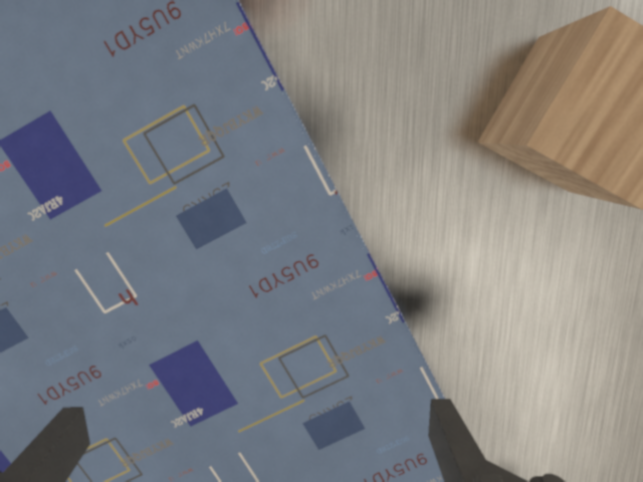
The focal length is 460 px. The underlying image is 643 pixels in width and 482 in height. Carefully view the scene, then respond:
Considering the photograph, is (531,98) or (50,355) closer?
(531,98)

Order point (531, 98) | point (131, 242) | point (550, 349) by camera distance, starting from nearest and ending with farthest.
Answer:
point (531, 98) < point (131, 242) < point (550, 349)

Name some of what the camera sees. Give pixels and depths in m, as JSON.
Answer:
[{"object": "block", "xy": [579, 109], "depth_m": 0.120}, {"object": "book", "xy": [187, 261], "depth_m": 0.156}]

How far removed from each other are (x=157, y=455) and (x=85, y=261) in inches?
3.10

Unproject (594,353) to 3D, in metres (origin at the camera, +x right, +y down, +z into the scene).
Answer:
(0.107, 0.044, 0.179)

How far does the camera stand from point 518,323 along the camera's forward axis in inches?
6.93

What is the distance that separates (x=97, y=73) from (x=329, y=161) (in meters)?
0.078

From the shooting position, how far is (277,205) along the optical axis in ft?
0.499

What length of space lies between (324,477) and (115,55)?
166mm

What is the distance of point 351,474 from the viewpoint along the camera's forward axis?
17.7 cm

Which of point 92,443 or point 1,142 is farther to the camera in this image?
point 92,443

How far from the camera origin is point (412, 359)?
0.543ft

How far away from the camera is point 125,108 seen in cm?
14.5

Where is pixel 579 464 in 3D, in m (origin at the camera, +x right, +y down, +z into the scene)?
(0.107, 0.093, 0.191)

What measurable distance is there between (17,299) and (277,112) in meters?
0.111

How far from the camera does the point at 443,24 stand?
0.151 meters

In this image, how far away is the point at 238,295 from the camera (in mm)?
159

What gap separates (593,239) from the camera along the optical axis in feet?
0.553
